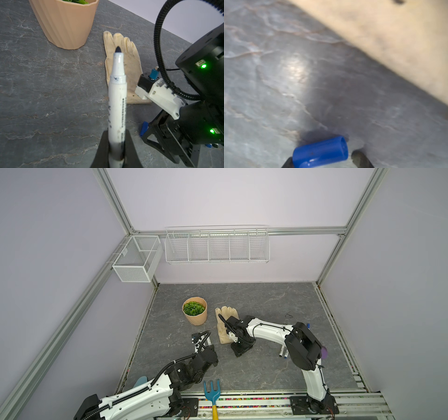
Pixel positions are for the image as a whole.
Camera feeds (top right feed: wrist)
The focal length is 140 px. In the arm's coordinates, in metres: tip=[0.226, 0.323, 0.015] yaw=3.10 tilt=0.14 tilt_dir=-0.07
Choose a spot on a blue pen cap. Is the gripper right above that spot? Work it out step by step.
Blue pen cap: pixel (320, 152)
Where the gripper would land: (327, 157)
Gap right in the image ≈ -0.003 m
Gap up in the image ≈ 0.017 m
Image right, in the arm's axes = (cos(yaw), sin(yaw)) = (cos(3.10), sin(3.10)) = (-0.999, 0.042)
Image up, in the arm's axes = (-sin(yaw), cos(yaw)) = (-0.042, -0.999)
Move = gap right × image right + gap up × image up = -0.003 × (-0.999, 0.042) + 0.017 × (-0.042, -0.999) = (0.002, -0.017) m
Target = tip + move = (0.226, 0.323) + (0.002, -0.017) = (0.228, 0.306) m
Length of the move = √(0.002² + (-0.017)²) = 0.017 m
Lined up (within 0.02 m)? 0.017 < 0.02, so yes
